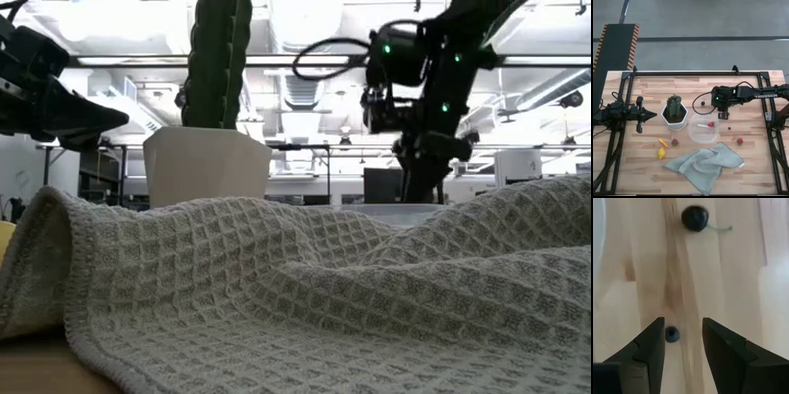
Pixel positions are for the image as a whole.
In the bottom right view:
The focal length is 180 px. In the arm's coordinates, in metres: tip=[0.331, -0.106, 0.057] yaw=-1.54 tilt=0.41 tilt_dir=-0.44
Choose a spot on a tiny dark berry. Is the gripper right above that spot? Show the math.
Tiny dark berry: pixel (672, 334)
Where the gripper would land: (668, 314)
Offset right in the image ≈ 0.004 m
Offset up in the image ≈ -0.020 m
Image right, in the arm's axes = (cos(yaw), sin(yaw)) = (cos(-1.54), sin(-1.54)) = (0.031, -1.000)
Image up, in the arm's axes = (-sin(yaw), cos(yaw)) = (1.000, 0.031)
Move = offset right × image right + offset up × image up = 0.004 × (0.031, -1.000) + (-0.020) × (1.000, 0.031) = (-0.020, -0.005) m
Goal = tip + move = (0.331, -0.106) + (-0.020, -0.005) = (0.311, -0.111) m
Distance to move = √((-0.020)² + (-0.005)²) = 0.021 m
Lined up (within 0.02 m)? 0.021 ≥ 0.02, so no
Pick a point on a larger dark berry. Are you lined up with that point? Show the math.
Larger dark berry: pixel (694, 218)
Where the gripper would land: (668, 314)
Offset right in the image ≈ 0.021 m
Offset up in the image ≈ 0.088 m
Image right, in the arm's axes = (cos(yaw), sin(yaw)) = (cos(-1.54), sin(-1.54)) = (0.031, -1.000)
Image up, in the arm's axes = (-sin(yaw), cos(yaw)) = (1.000, 0.031)
Move = offset right × image right + offset up × image up = 0.021 × (0.031, -1.000) + 0.088 × (1.000, 0.031) = (0.089, -0.018) m
Goal = tip + move = (0.331, -0.106) + (0.089, -0.018) = (0.420, -0.124) m
Distance to move = √(0.089² + (-0.018)²) = 0.091 m
Lined up (within 0.02 m)? 0.091 ≥ 0.02, so no
